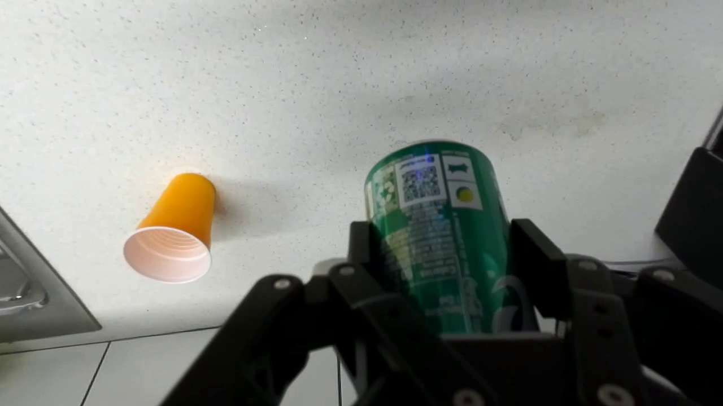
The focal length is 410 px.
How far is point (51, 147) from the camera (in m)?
0.485
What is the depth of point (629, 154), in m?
0.560
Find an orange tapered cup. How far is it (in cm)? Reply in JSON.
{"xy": [166, 250], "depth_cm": 49.4}
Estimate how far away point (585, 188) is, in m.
0.593
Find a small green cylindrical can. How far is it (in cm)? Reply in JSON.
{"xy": [435, 209], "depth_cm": 14.5}
